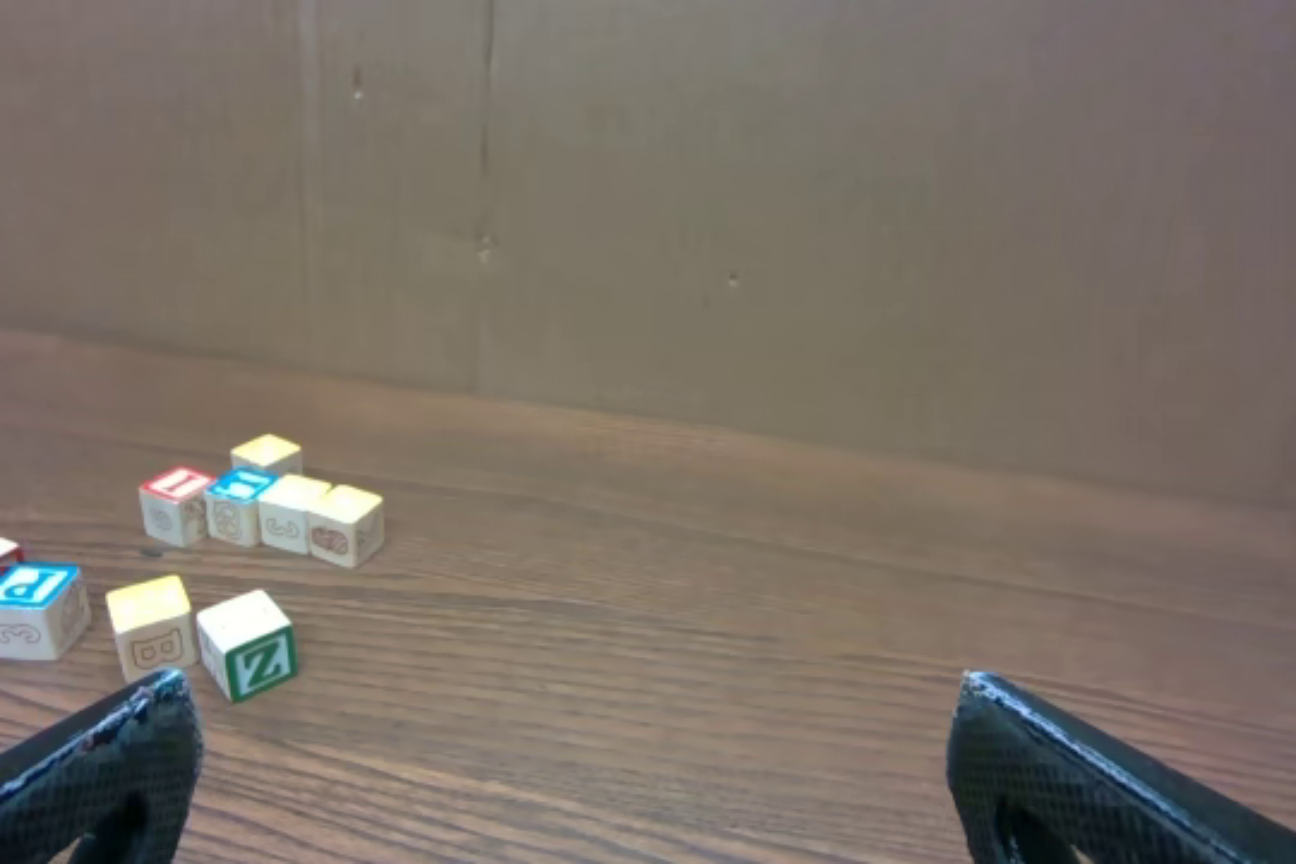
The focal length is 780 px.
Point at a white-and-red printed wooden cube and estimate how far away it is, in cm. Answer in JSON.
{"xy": [174, 505], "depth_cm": 41.5}
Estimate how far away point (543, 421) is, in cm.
61.2
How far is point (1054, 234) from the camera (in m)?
0.53
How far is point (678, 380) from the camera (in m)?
0.62
